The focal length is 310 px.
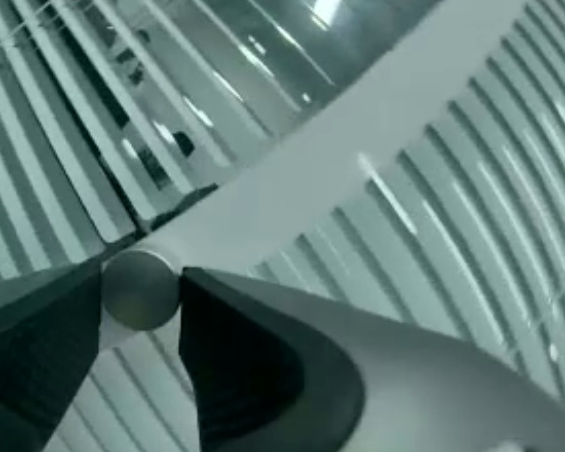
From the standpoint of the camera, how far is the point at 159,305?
0.103 meters

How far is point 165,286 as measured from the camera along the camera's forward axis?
103mm

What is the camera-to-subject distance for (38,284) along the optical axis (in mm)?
68

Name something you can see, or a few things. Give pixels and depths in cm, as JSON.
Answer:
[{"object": "small round metal knob", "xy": [140, 288], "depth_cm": 10.0}]

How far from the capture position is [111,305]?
0.097m

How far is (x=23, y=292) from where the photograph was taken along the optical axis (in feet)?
0.205
